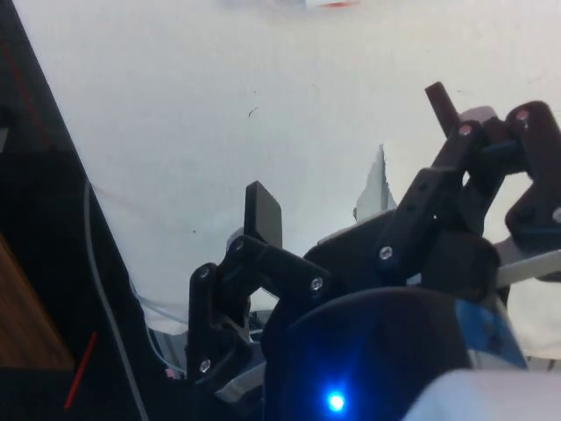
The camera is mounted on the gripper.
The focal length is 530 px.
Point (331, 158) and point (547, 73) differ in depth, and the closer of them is point (547, 73).
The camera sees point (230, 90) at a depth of 59 centimeters.
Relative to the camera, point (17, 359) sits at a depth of 105 centimeters.
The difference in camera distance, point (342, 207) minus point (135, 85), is 9 centimeters.
